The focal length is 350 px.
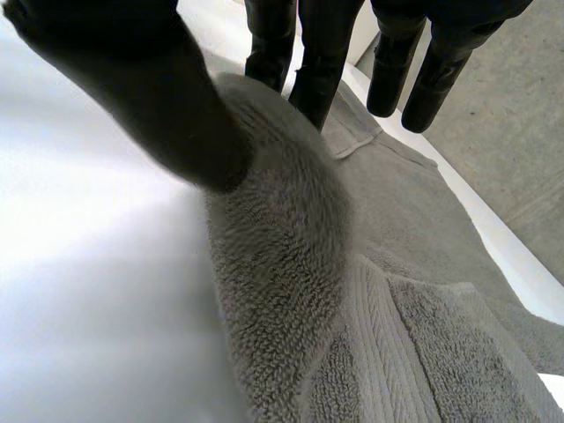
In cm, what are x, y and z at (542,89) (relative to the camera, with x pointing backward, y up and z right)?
(-61.4, 21.3, 47.1)

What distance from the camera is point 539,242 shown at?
0.595 m

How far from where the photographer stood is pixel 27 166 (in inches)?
6.70

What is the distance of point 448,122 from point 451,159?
0.274ft

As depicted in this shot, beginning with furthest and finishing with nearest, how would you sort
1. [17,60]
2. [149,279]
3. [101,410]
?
[17,60]
[149,279]
[101,410]

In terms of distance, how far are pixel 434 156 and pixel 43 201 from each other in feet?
2.343

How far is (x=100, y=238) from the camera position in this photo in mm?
164

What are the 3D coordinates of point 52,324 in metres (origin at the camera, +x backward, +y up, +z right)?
(-0.131, -0.044, -0.087)

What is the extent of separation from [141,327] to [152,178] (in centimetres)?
9.2

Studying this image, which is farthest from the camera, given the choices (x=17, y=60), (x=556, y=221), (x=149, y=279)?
(x=556, y=221)

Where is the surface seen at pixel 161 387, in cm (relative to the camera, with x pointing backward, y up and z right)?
(-13.4, -7.0, -4.6)

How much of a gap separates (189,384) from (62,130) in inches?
6.14

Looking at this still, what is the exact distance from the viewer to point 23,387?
11.5 cm

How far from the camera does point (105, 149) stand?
0.666 feet

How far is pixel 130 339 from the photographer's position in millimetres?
141

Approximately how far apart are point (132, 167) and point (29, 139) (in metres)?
0.052

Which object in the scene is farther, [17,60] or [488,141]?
[488,141]

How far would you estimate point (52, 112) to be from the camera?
0.664 feet

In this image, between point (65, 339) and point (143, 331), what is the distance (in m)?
0.028

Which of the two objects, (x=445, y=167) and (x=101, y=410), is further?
(x=445, y=167)

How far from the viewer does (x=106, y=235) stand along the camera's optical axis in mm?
166

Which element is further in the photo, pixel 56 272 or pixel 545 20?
pixel 545 20

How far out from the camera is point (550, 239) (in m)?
0.584
